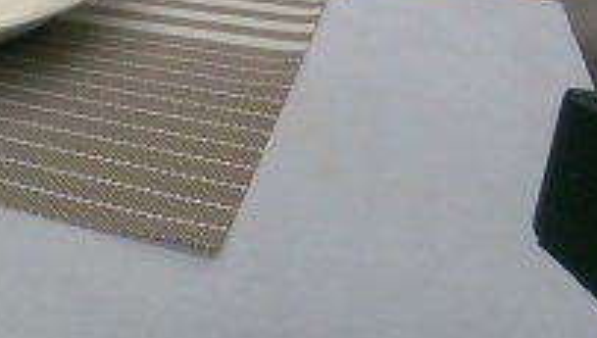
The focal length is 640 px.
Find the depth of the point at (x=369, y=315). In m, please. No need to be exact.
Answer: ~0.20 m.
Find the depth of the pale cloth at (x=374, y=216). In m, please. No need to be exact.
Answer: ~0.24 m.
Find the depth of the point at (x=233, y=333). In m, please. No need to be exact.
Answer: ~0.19 m.
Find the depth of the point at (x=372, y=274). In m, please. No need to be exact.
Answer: ~0.22 m.
